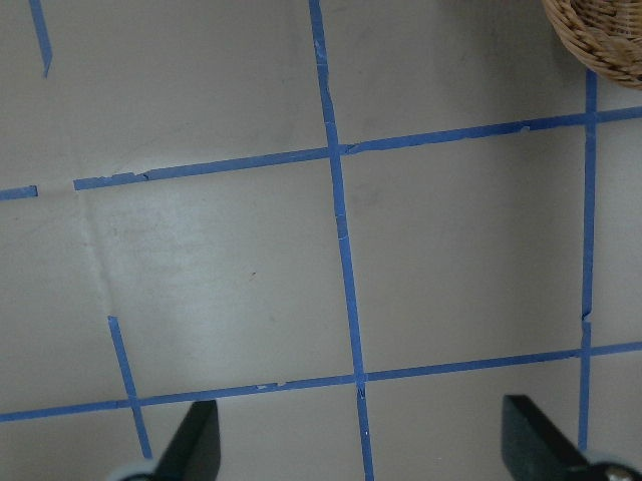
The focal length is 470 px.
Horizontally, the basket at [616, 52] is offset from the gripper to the right.
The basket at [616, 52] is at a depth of 349 mm.
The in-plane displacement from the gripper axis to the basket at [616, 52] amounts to 208 mm to the right and 177 mm up.
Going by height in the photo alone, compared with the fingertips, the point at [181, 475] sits lower.
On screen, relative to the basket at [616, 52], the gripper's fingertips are lower.
